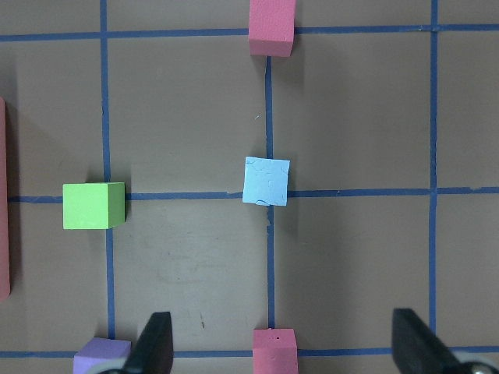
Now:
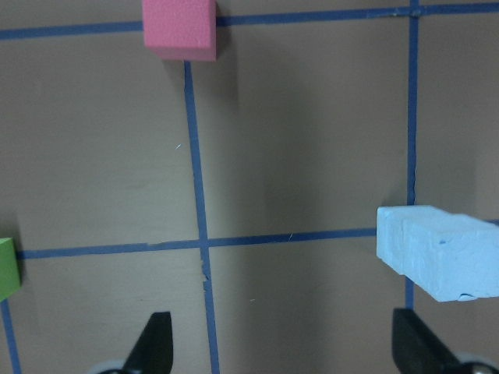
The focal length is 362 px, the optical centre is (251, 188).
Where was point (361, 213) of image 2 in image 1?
[394, 177]
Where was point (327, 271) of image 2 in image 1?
[367, 223]
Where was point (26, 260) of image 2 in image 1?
[132, 201]
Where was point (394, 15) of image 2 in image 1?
[420, 30]
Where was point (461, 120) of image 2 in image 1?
[471, 108]
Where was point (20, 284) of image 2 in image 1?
[124, 220]
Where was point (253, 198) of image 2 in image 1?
[311, 160]
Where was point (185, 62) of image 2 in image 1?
[268, 57]
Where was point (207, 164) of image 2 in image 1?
[277, 133]
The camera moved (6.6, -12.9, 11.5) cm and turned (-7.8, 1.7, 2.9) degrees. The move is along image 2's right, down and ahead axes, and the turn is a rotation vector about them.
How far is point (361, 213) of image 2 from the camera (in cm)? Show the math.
In image 1: (394, 177)
Lens distortion: small
With the camera's turn undone = (394, 177) rotated by (7.8, -1.7, -2.9) degrees = (382, 121)
Shift in y = 121 - 213 = -92 px
Pixels from centre = 121 - 188 = -67 px
Depth = (focal length * move down - pixels from centre * move ahead) / shift = (362 * (-12.9) - (-67) * 11.5) / (-92) = (-4669.8 - (-770.5)) / (-92) = -3899.3 / (-92) = 42.4 cm
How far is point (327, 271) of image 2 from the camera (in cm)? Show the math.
In image 1: (367, 223)
Lens distortion: small
With the camera's turn undone = (367, 223) rotated by (7.8, -1.7, -2.9) degrees = (355, 168)
Shift in y = 168 - 271 = -103 px
Pixels from centre = 168 - 188 = -20 px
Depth = (focal length * move down - pixels from centre * move ahead) / shift = (362 * (-12.9) - (-20) * 11.5) / (-103) = (-4669.8 - (-230)) / (-103) = -4439.8 / (-103) = 43.1 cm
